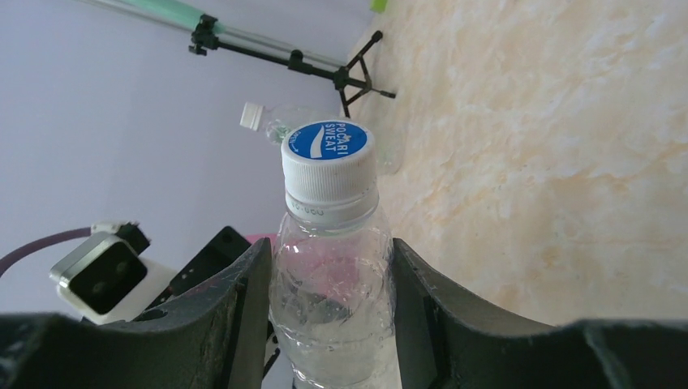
What's the 3D distance the surface at (x=512, y=181) to the surface at (x=449, y=87) (centimetres)? Round it.
around 16 cm

What's the 3D distance the surface at (x=573, y=150) to the surface at (x=659, y=21) (centimetres)? Round it.
around 8 cm

What's the 3D distance the surface at (x=238, y=293) to the surface at (x=102, y=51) (centimetres)? Round it.
around 89 cm

How much farther off is the surface at (x=449, y=87) than the surface at (x=238, y=293) (centimetres)? Round it.
around 30 cm

Guess how far the surface at (x=512, y=181) is from the lens. [centimetres] Round it.
around 28 cm

